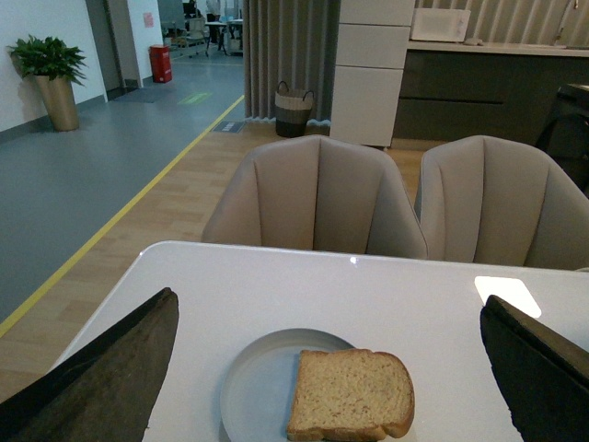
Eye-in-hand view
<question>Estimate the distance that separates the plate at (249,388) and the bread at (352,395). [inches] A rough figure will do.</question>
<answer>4 inches.</answer>
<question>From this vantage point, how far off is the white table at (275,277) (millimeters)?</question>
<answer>599 millimeters.</answer>
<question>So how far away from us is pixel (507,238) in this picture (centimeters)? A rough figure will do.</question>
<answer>75 centimeters.</answer>
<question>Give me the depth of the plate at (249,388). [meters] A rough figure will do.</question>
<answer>0.41 meters.</answer>
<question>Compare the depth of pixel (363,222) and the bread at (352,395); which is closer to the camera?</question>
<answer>The bread at (352,395).</answer>
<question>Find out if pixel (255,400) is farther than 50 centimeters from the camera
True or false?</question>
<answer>False.</answer>
